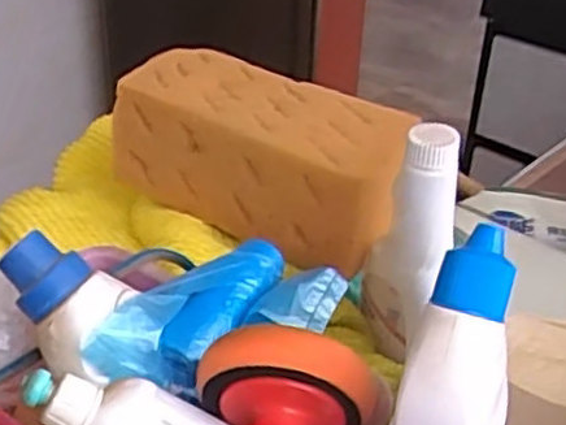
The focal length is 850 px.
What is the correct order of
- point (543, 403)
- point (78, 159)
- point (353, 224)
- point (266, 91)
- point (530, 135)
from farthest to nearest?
point (530, 135) → point (78, 159) → point (266, 91) → point (353, 224) → point (543, 403)

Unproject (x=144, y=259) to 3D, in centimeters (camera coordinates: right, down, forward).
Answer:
(-9.1, 3.1, 55.2)

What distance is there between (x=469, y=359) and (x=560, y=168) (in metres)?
0.769

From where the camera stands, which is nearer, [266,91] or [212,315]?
[212,315]

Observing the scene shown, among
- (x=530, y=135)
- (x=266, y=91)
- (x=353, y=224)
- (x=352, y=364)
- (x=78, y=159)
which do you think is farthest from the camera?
(x=530, y=135)

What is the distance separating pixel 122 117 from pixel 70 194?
4.44 inches

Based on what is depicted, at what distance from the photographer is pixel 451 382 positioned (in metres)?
0.346

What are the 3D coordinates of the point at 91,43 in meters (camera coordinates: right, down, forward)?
(-0.477, -0.417, 2.096)

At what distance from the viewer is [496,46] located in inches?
62.88

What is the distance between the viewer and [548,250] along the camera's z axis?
0.670m

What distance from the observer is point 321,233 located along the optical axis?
0.601 meters

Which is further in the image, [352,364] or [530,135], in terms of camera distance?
[530,135]

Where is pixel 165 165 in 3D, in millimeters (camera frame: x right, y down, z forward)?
(-90, -35, 644)

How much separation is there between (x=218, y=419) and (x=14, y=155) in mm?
1667

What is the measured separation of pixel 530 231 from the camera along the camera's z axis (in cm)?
67.6

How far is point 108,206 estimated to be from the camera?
0.711m

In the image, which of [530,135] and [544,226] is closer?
[544,226]

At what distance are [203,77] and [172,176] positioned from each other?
3.23 inches

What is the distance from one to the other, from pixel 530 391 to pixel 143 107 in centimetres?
33.5

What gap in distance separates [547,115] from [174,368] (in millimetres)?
1285

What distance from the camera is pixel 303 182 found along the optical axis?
587mm

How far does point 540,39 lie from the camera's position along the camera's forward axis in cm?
158.5

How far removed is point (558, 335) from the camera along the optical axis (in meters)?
0.514
